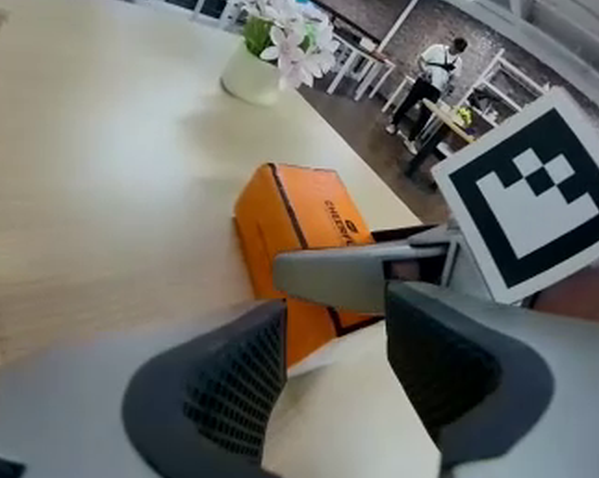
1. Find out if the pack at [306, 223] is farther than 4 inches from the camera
Yes
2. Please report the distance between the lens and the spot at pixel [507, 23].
2.931 metres
